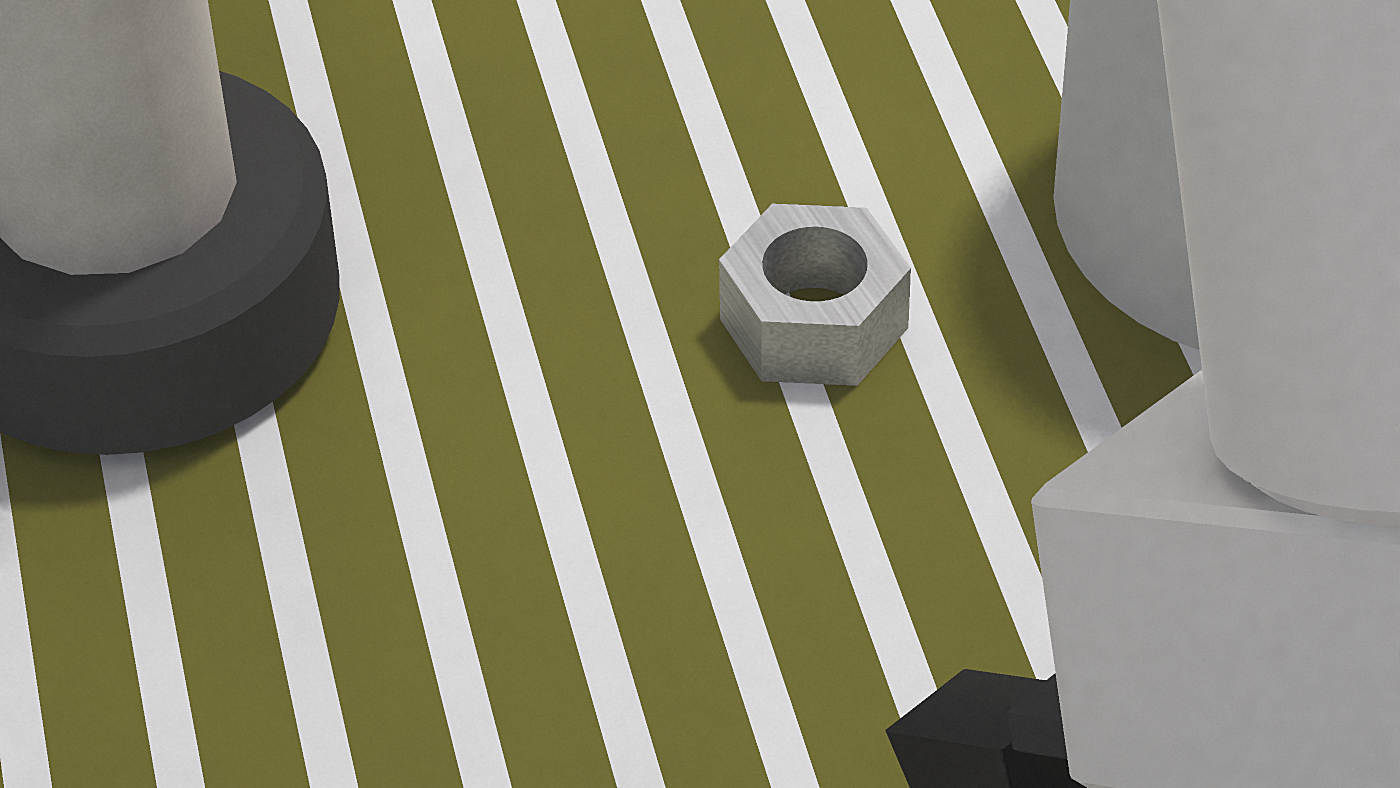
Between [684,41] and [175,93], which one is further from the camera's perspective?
[684,41]

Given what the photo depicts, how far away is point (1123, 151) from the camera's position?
25.35 inches

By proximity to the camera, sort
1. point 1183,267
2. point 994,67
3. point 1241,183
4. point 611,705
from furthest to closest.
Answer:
point 994,67
point 1183,267
point 611,705
point 1241,183

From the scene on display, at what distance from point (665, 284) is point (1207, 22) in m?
0.336

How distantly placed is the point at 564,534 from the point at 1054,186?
0.131 m

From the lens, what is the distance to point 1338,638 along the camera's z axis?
364 millimetres

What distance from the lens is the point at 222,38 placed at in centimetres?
73.0

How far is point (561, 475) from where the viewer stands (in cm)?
64.5

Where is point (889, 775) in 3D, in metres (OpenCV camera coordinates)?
(0.033, 0.067, 0.596)

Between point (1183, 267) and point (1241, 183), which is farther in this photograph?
point (1183, 267)

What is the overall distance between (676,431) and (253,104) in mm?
105

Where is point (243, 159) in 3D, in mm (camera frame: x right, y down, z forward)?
(-87, -45, 654)

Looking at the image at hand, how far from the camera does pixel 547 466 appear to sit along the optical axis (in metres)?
0.646

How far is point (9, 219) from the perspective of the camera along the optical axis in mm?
630

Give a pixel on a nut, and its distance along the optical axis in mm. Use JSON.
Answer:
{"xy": [814, 261], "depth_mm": 672}

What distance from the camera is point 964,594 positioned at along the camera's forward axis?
0.623 metres

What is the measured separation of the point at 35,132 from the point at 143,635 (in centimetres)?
9.3

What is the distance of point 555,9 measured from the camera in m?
0.735
